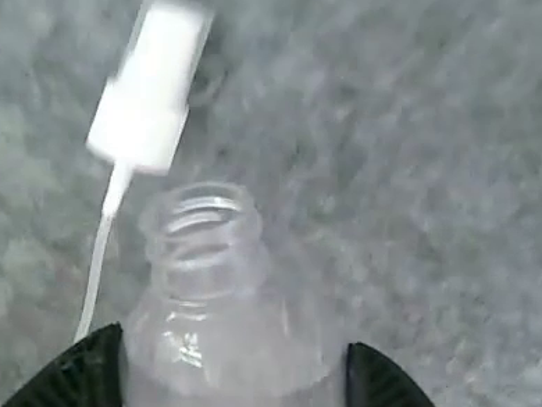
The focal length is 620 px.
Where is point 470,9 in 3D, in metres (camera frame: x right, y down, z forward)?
(0.054, -0.053, 0.184)

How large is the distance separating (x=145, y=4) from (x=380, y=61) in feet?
0.219

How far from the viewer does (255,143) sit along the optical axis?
187mm

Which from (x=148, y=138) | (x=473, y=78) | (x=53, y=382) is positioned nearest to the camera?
(x=53, y=382)

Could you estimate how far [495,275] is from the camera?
0.686 feet

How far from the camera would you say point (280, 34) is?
0.584 feet

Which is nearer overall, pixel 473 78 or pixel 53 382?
pixel 53 382

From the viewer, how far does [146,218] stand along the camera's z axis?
0.192 meters

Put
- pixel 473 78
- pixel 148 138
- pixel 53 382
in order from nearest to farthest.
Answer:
pixel 53 382
pixel 148 138
pixel 473 78

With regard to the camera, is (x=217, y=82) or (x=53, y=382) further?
(x=217, y=82)

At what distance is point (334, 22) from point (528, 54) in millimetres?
57

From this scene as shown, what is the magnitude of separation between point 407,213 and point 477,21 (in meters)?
0.056

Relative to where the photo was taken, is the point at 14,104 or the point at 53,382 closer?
the point at 53,382

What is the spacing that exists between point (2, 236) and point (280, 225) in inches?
3.47

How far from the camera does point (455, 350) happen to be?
215mm

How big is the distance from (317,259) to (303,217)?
0.049 feet

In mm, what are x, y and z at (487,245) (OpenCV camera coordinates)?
(68, 14, 206)

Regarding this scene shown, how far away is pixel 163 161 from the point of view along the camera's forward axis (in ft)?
0.542

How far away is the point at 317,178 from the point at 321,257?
2.6cm

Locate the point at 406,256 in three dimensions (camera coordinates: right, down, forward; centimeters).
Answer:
(4.2, 1.7, 20.1)

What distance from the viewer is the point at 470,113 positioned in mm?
192

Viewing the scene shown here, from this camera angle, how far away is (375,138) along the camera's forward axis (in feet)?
0.619

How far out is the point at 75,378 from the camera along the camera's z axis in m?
0.113
